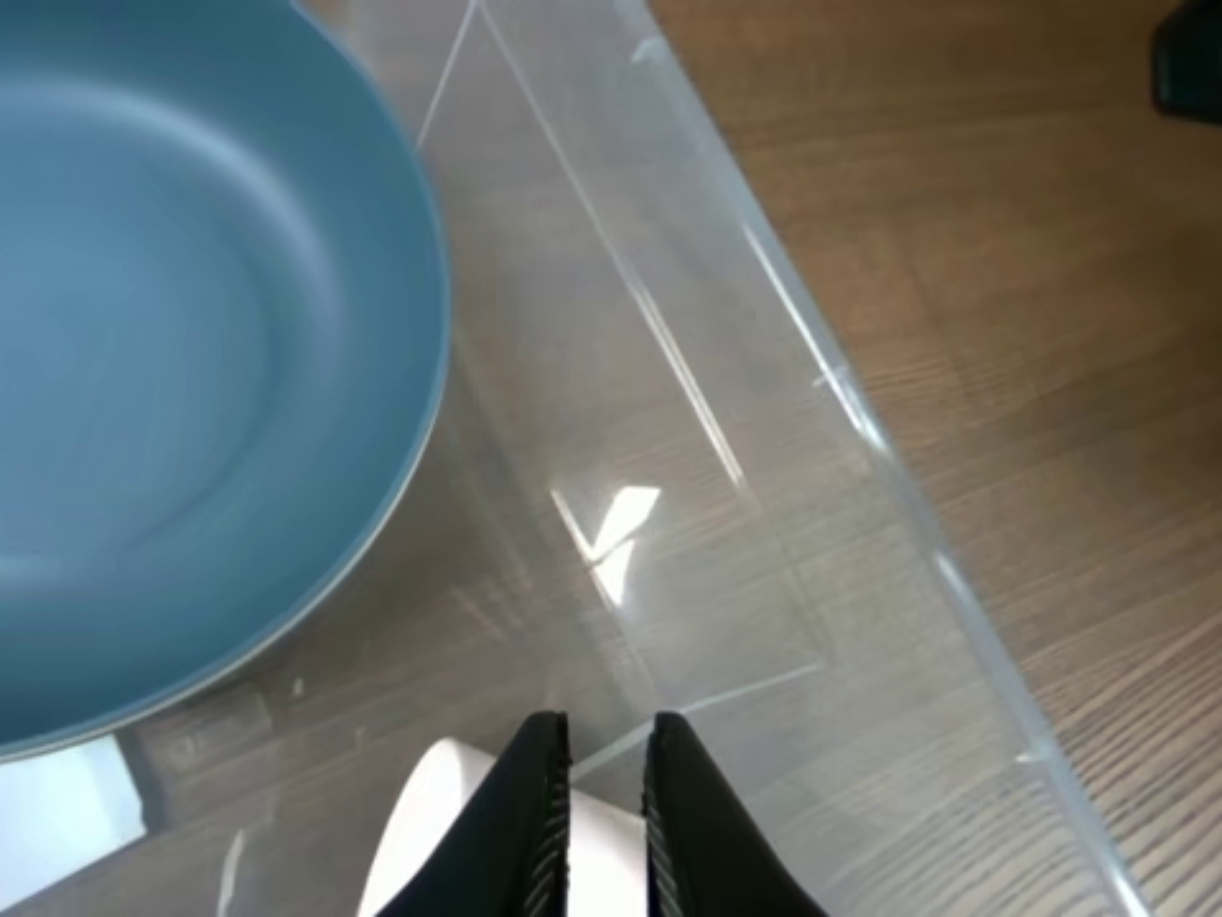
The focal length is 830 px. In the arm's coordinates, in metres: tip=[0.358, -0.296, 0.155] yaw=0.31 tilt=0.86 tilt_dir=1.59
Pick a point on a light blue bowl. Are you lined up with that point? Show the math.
Light blue bowl: pixel (123, 271)
Going straight down, the gripper lands at: (436, 763)
Error right in the image: about -0.100 m
Error up in the image: about 0.124 m
Image right, in the arm's axes = (cos(yaw), sin(yaw)) = (cos(0.31), sin(0.31)) = (0.952, 0.305)
Image up, in the arm's axes = (-sin(yaw), cos(yaw)) = (-0.305, 0.952)
Move = error right * image right + error up * image up = -0.100 * (0.952, 0.305) + 0.124 * (-0.305, 0.952) = (-0.133, 0.088) m
Goal = tip + move = (0.358, -0.296) + (-0.133, 0.088) = (0.225, -0.208) m
Distance to move = sqrt((-0.133)^2 + 0.088^2) = 0.159 m
Lined up (within 0.02 m)? 0.159 >= 0.02, so no
